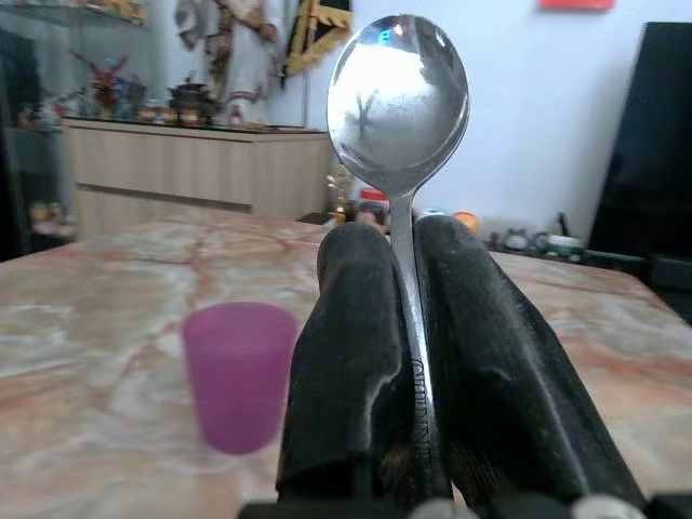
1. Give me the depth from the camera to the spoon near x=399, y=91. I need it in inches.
Depth: 4.4 in.
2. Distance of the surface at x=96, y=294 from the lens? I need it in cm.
Looks like 49.4 cm.
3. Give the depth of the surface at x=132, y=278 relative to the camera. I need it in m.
The surface at x=132, y=278 sits about 0.550 m away.
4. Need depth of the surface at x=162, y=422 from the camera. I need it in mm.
303 mm, roughly.
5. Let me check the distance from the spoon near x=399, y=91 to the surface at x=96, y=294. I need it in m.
approx 0.492 m
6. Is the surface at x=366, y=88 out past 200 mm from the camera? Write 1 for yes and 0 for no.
0
